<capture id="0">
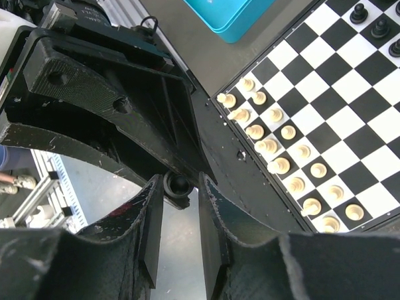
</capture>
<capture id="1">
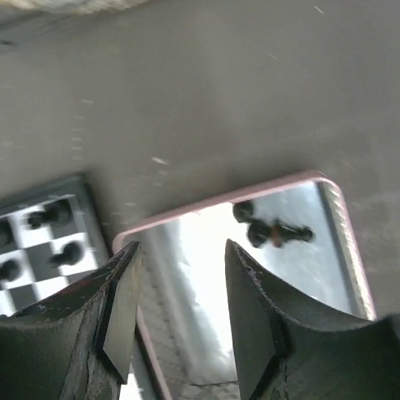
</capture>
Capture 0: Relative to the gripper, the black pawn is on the right.
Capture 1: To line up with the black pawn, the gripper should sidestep left.
